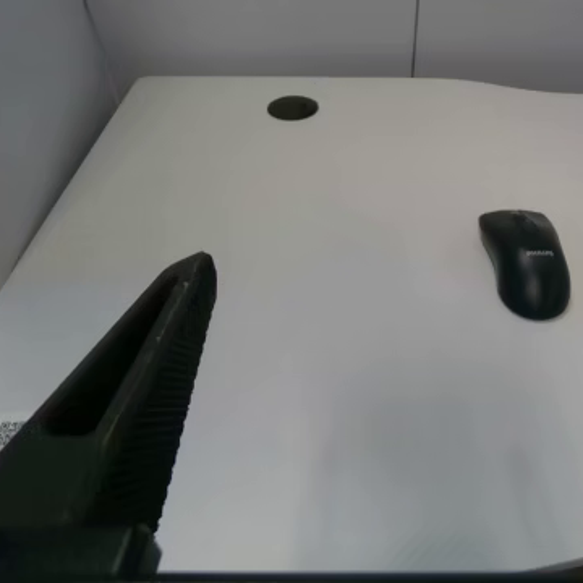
[request] For a 8 cm opening, is the mouse narrow enough? True or false?
[reply] True
